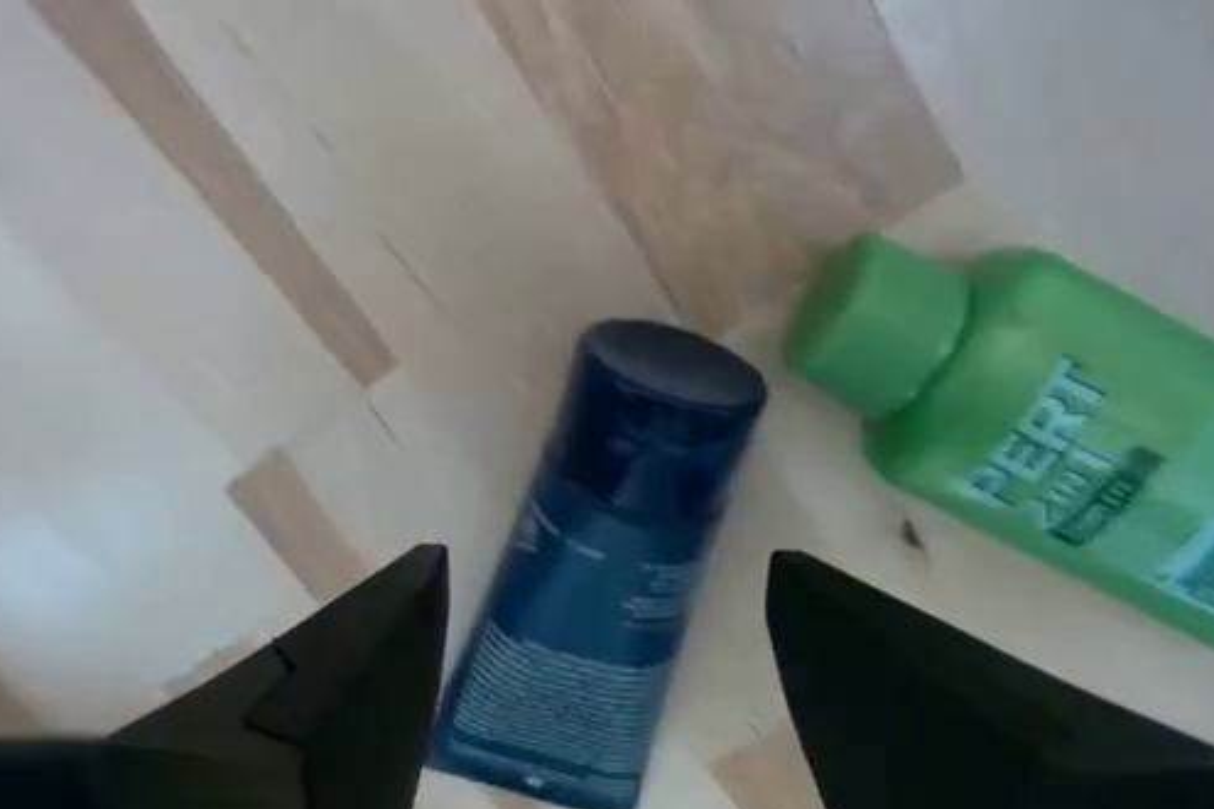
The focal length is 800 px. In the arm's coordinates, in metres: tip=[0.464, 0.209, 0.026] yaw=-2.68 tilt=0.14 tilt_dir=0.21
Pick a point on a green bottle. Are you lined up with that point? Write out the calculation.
Green bottle: at (1085, 427)
Where the gripper would land: (609, 563)
Offset right in the picture ≈ 0.059 m
Offset up in the picture ≈ 0.023 m
Picture right, in the arm's axes = (cos(yaw), sin(yaw)) = (cos(-2.68), sin(-2.68)) = (-0.895, -0.445)
Picture up, in the arm's axes = (-sin(yaw), cos(yaw)) = (0.445, -0.895)
Move = offset right × picture right + offset up × picture up = 0.059 × (-0.895, -0.445) + 0.023 × (0.445, -0.895) = (-0.043, -0.047) m
Target = tip + move = (0.464, 0.209) + (-0.043, -0.047) = (0.421, 0.162) m
Length of the move = √((-0.043)² + (-0.047)²) = 0.064 m
Lined up (within 0.02 m)? 0.064 ≥ 0.02, so no
